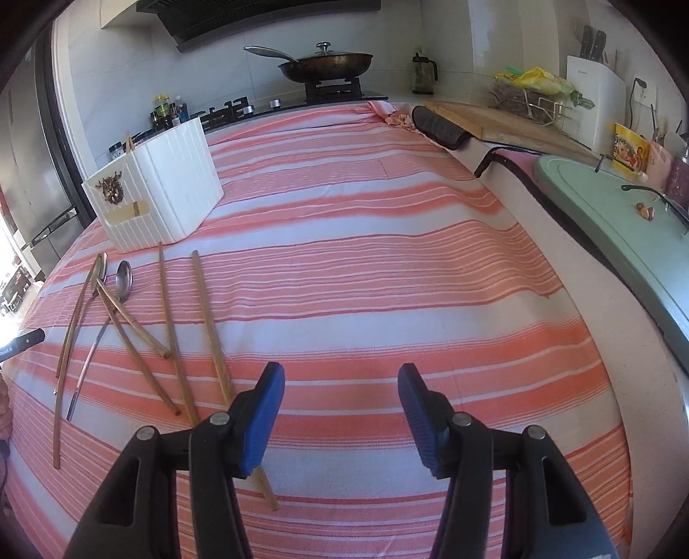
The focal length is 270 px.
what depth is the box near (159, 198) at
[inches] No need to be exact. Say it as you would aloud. Nine inches
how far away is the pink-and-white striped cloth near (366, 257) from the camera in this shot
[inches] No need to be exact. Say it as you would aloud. Eight inches
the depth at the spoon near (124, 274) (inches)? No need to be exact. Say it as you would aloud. Eight inches
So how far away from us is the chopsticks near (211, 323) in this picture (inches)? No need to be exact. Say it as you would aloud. Seven inches
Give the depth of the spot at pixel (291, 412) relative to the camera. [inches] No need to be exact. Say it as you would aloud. Five inches
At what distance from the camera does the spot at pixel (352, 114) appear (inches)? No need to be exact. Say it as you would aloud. Twenty-one inches
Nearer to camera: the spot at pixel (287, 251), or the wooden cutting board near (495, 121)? The spot at pixel (287, 251)
